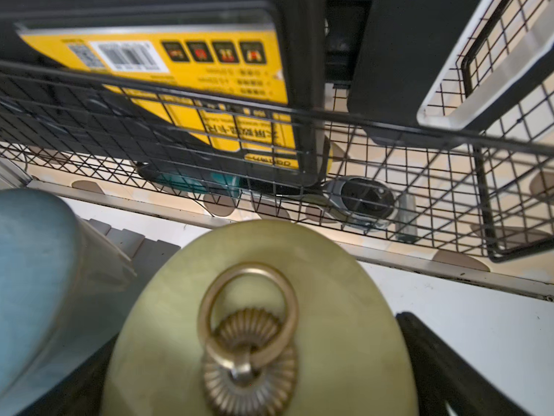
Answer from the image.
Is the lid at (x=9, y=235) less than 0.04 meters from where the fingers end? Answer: no
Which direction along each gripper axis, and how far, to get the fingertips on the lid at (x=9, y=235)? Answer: left by 0.089 meters / up by 0.037 meters / forward by 0.006 meters
